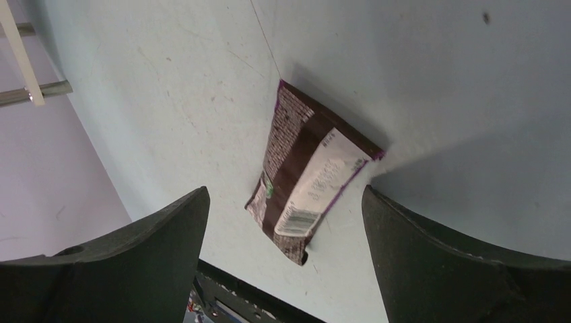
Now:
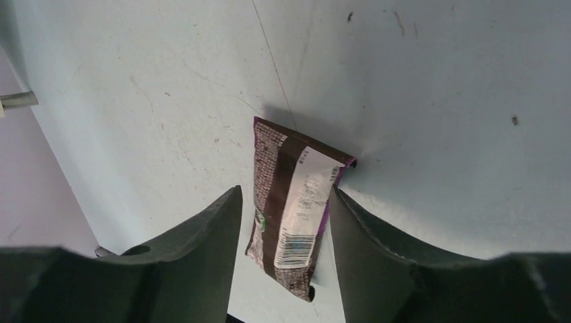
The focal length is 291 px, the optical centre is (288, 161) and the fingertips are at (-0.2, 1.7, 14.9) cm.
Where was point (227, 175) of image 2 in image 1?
[225, 134]
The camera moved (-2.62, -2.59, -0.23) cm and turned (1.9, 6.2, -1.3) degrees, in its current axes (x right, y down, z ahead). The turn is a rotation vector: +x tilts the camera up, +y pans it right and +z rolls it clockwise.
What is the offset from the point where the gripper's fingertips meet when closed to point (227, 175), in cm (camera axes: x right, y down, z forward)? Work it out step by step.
Same point in image 1: (225, 134)
Lens distortion: small
With the camera's turn undone = (225, 134) rotated by (-1.9, -6.2, 1.3) degrees = (192, 141)
Parallax in x = 192 - 227 = -35 px
Pixels from centre = 192 - 288 = -96 px
Depth = (focal length * move right - pixels from centre * move ahead) / parallax = (291 * (-2.62) - (-96) * (-0.23)) / (-35) = (-762.42 - 22.08) / (-35) = -784.5 / (-35) = 22.4 cm
Right of the camera = (x - centre x) * depth / focal length = (227 - 288) * 22.4 / 291 = -4.7 cm
Down from the camera = (y - centre y) * depth / focal length = (175 - 161) * 22.4 / 291 = 1.1 cm
Offset = (right, down, depth) - fingertips = (-4.7, 1.1, 22.4) - (-0.2, 1.7, 14.9) = (-4.5, -0.6, 7.5) cm
Between the fingers? no
